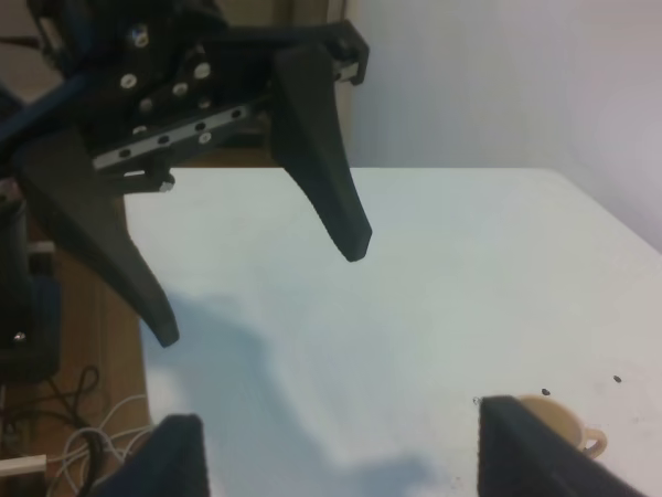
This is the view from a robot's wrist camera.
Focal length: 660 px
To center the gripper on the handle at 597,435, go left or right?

Right.

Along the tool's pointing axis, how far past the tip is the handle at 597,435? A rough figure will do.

About 29 cm.

